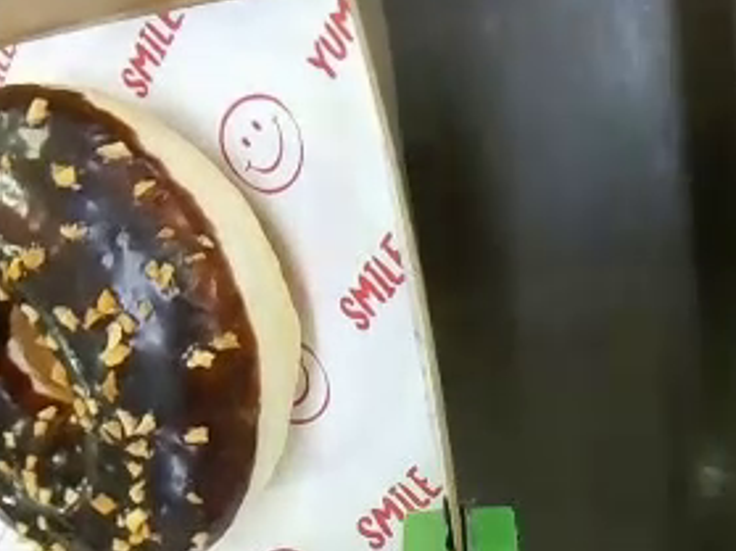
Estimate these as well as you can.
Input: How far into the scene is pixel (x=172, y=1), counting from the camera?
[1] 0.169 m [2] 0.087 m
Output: [1]
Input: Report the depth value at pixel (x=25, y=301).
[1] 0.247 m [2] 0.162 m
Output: [2]
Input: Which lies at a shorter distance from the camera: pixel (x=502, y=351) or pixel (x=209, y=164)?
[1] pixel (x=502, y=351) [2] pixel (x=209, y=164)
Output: [2]
